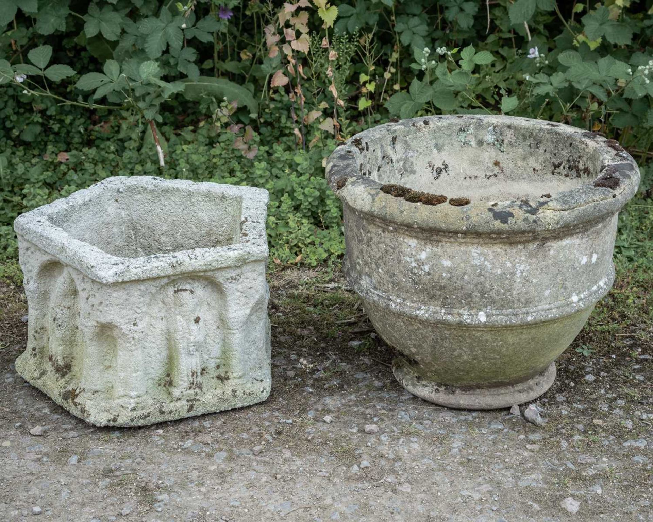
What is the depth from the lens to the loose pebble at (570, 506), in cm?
292.6
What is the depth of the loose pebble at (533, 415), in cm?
337.5
